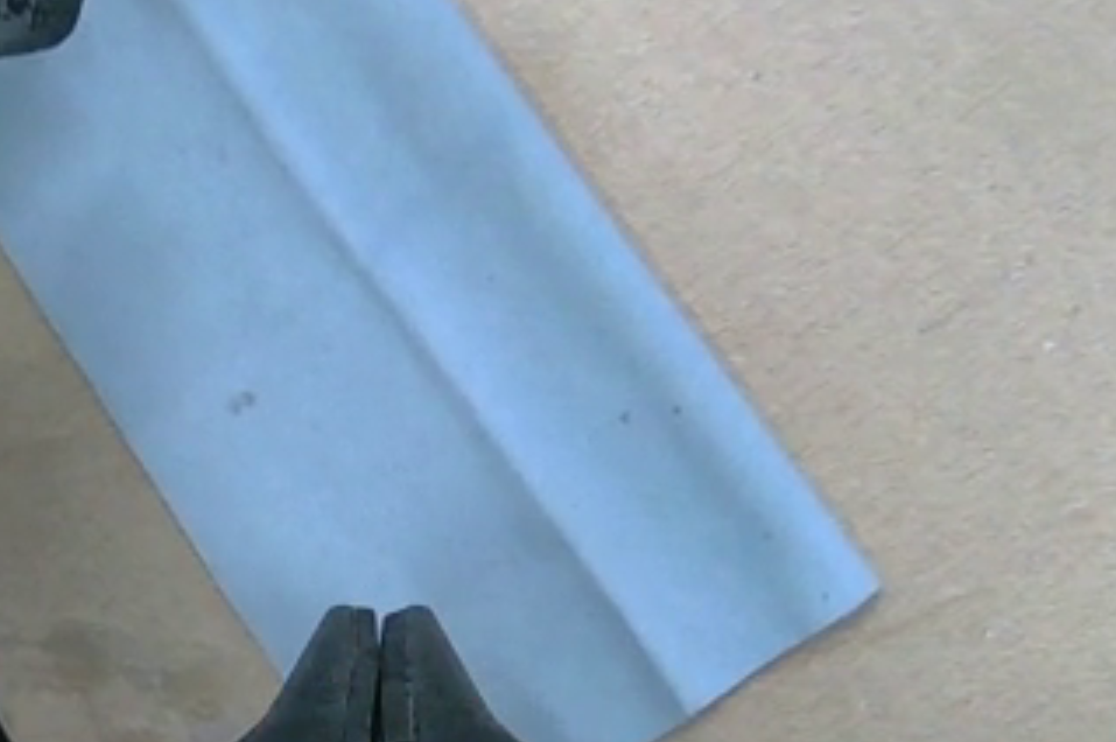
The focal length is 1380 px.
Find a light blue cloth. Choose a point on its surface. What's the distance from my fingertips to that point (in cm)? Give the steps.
Where the fingertips would meet: pixel (379, 637), depth ≈ 15.0 cm
Light blue cloth: pixel (393, 369), depth ≈ 17.5 cm
Forward = object depth − fingertip depth = 17.5 − 15.0 = 2.5 cm
Right of the fingertips ≈ 0.2 cm
Down from the fingertips ≈ -3.1 cm
Straight-line distance = √(forward² + right² + down²) = √(2.5² + 0.2² + (-3.1)²) = 4.0 cm
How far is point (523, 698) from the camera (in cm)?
17.0
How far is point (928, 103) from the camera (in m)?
0.16
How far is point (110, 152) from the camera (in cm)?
18.4
